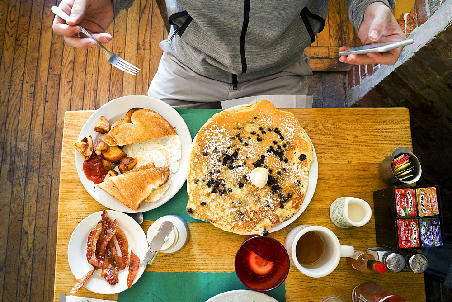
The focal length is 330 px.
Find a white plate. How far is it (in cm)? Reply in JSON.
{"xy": [310, 184], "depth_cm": 66.8}
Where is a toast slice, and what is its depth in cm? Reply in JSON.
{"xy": [135, 184], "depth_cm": 64.8}
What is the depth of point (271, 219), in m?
0.64
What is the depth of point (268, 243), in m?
0.60
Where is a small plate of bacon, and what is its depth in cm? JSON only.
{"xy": [106, 252], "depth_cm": 66.4}
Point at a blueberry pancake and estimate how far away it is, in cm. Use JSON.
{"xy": [237, 163], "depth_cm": 65.9}
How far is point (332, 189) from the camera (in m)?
0.70
